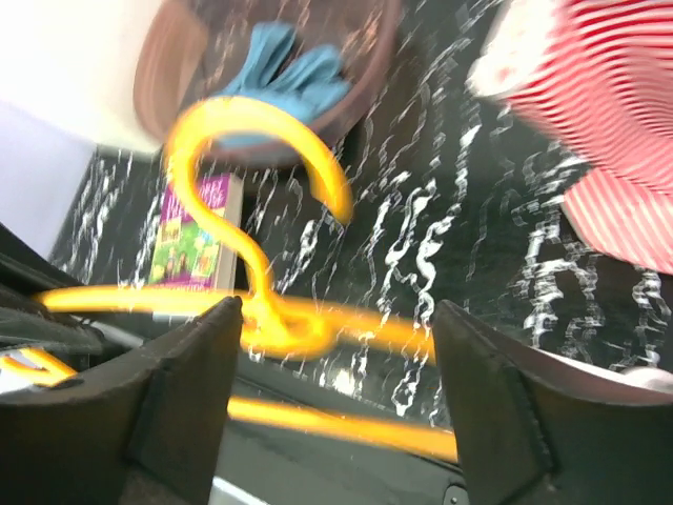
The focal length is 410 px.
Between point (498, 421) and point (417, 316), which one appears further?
point (417, 316)

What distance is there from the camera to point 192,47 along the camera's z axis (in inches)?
29.21

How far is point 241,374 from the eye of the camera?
566 mm

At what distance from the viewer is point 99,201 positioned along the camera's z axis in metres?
0.779

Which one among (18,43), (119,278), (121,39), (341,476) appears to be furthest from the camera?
(119,278)

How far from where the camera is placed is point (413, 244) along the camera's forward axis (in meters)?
0.523

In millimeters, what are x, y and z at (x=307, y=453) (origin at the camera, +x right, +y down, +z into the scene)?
(-40, 240, 499)

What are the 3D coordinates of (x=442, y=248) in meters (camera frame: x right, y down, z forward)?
(0.125, -0.010, 0.508)

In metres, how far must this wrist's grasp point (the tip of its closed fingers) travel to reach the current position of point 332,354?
0.390

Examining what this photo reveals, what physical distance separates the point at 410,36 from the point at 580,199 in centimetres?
35.2

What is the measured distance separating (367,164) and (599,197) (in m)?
0.287

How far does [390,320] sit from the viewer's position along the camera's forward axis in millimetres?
508

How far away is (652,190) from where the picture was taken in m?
0.402

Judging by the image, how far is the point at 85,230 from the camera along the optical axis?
2.532ft

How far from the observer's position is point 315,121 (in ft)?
1.636

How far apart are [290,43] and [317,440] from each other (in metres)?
0.608

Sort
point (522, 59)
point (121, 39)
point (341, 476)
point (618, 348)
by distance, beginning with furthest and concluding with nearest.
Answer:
point (121, 39)
point (341, 476)
point (618, 348)
point (522, 59)

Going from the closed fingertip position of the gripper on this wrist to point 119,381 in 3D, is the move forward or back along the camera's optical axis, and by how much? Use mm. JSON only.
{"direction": "back", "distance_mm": 71}

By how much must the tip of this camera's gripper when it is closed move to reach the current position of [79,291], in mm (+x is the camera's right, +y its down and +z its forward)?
(-125, -2, 49)

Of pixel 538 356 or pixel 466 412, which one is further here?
pixel 466 412

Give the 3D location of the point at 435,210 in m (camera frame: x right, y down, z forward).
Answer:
(0.121, -0.059, 0.524)

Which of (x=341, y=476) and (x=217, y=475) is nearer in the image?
(x=341, y=476)

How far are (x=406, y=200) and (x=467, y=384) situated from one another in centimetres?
44.8

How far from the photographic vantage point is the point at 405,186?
550mm

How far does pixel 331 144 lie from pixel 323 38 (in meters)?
0.240

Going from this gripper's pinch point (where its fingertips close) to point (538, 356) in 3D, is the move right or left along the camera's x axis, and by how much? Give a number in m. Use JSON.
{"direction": "right", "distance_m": 0.046}

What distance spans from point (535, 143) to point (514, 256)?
0.145 m
